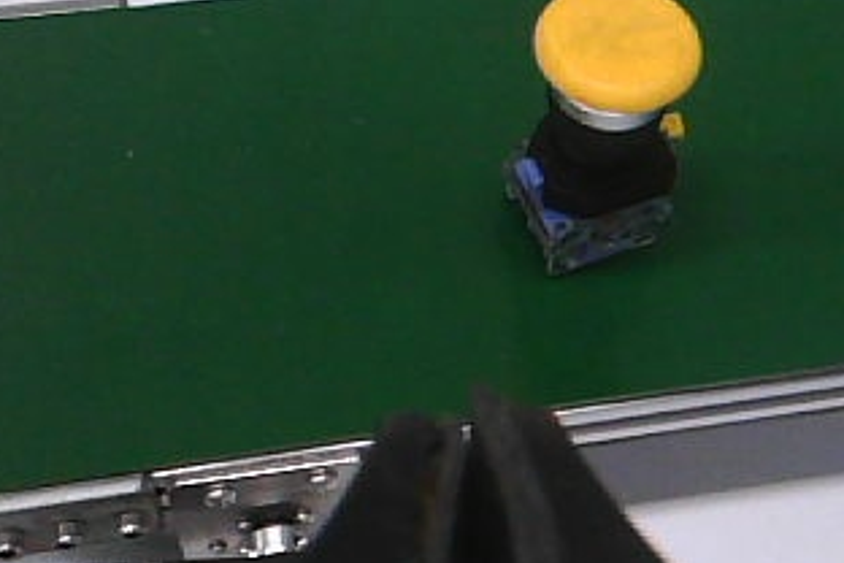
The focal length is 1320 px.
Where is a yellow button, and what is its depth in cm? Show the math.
Location: (615, 44)
Edges: (536, 46), (699, 46)
Apparent span = 699 - 536 = 163 px
True span ≈ 3.6 cm
Distance from the camera = focal length * true span / apparent span = 1320 * 3.6 / 163 = 29.2 cm
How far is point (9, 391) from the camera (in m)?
0.326
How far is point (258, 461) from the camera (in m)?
0.319
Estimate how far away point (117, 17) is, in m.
0.394
